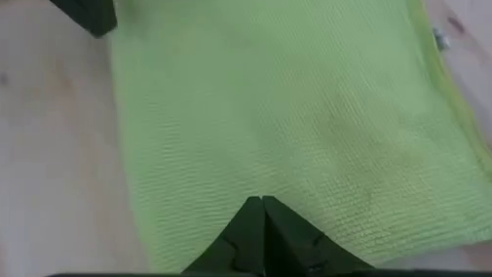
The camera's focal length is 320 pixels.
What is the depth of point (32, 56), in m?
0.168
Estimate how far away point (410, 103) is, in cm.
13.8
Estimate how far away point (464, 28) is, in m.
0.155
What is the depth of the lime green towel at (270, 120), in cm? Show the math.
Physical size ≈ 15.8 cm
Edges: (121, 125), (469, 114)
Size in the image = √((469 - 121)² + (125 - 114)²) = 348 px
Depth = focal length · physical size / size in the image = 320 · 15.8 / 348 = 14.5 cm
